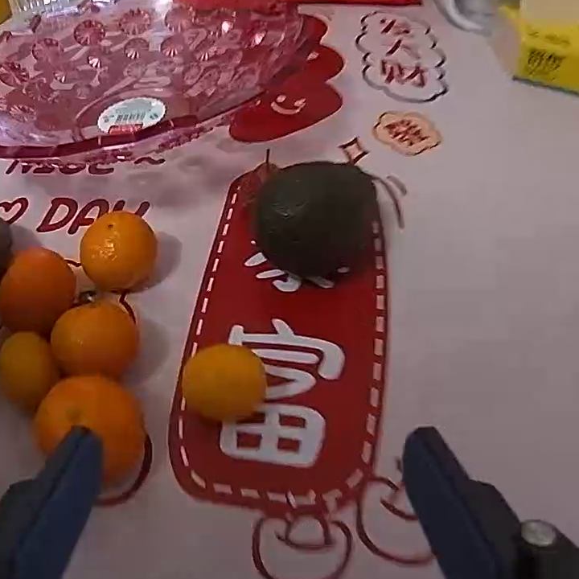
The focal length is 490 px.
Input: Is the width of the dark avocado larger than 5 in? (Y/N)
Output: N
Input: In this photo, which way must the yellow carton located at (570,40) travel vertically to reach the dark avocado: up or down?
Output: down
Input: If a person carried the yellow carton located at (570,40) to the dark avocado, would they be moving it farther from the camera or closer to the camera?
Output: closer
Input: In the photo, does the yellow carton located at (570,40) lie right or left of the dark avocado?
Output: right
